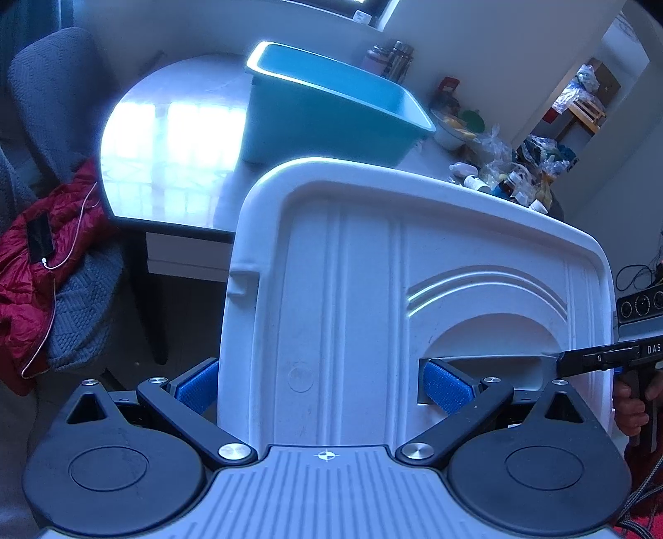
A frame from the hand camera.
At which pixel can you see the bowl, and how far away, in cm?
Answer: (x=449, y=137), 87 cm
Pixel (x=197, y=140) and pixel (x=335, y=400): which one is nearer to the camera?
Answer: Pixel (x=335, y=400)
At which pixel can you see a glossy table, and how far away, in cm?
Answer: (x=174, y=137), 47 cm
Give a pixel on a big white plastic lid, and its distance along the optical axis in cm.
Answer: (x=373, y=298), 14 cm
